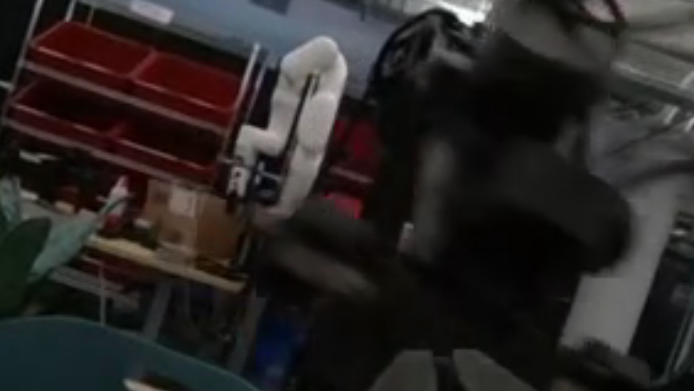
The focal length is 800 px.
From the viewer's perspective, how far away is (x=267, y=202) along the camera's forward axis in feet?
9.604

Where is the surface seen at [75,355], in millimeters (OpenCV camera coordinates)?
(-213, 126, 626)

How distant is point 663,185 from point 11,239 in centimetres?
468.9

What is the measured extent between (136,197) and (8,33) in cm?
111.2

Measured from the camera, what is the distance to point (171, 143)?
3.582m

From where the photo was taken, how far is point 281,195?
9.487 ft

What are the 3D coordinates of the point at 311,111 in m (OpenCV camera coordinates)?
(-0.123, -0.291, 2.871)

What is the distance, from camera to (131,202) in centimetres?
343.7

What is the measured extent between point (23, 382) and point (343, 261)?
364 mm

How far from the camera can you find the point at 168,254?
3.084 meters

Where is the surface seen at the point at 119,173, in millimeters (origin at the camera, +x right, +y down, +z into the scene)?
(-982, -89, 3512)

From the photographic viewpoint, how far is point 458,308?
0.329 meters

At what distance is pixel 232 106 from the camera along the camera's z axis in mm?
3637

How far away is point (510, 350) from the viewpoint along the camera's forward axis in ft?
1.085

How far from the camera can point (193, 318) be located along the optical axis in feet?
10.007
